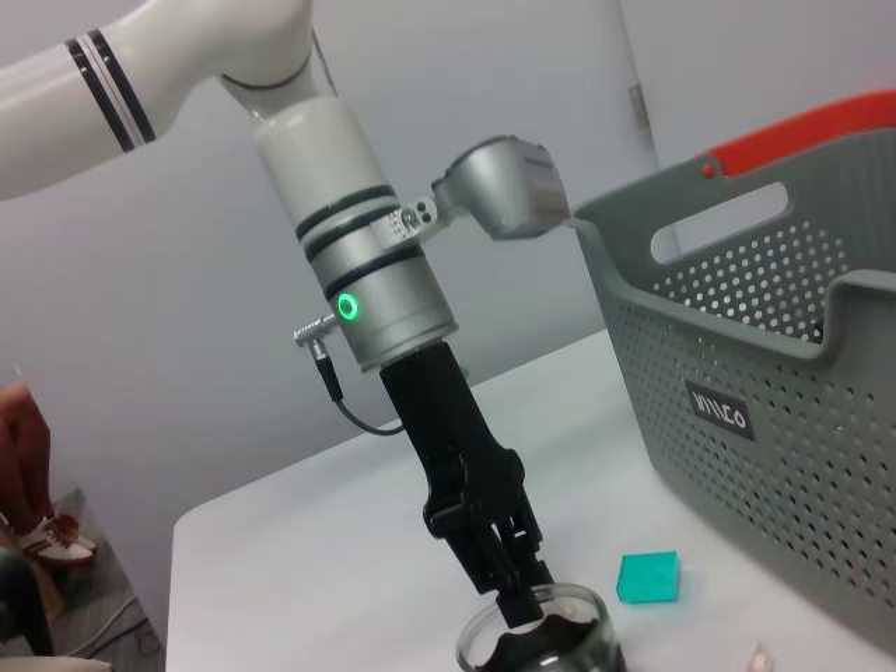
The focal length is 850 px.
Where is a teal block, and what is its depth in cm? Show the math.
Position in the image: (648, 574)
Opposite edges: (619, 577), (678, 577)
Apparent size = 678 - 619 = 59 px
True size ~ 3.4 cm
Depth = focal length * true size / apparent size = 850 * 3.4 / 59 = 49.0 cm
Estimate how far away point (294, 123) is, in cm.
43.7
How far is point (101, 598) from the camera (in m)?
2.50
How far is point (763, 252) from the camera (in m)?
0.63
